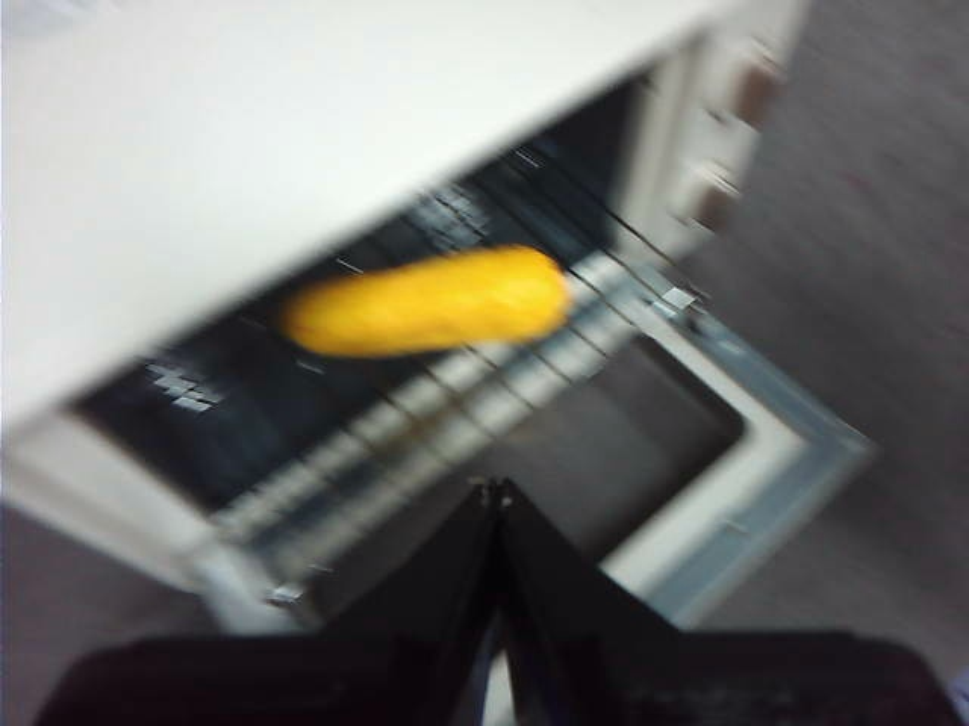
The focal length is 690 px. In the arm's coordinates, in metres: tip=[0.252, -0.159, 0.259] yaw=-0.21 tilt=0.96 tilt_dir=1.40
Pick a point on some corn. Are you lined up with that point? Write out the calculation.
Corn: at (503, 294)
Where the gripper would land, going straight down: (532, 719)
Offset right in the picture ≈ -0.002 m
Offset up in the picture ≈ 0.126 m
Picture right, in the arm's axes = (cos(yaw), sin(yaw)) = (cos(-0.21), sin(-0.21)) = (0.978, -0.208)
Picture up, in the arm's axes = (-sin(yaw), cos(yaw)) = (0.208, 0.978)
Move = offset right × picture right + offset up × picture up = -0.002 × (0.978, -0.208) + 0.126 × (0.208, 0.978) = (0.024, 0.124) m
New position = tip + move = (0.252, -0.159) + (0.024, 0.124) = (0.276, -0.035) m
Distance to move = √(0.024² + 0.124²) = 0.126 m
Lined up (within 0.02 m)? 0.126 ≥ 0.02, so no
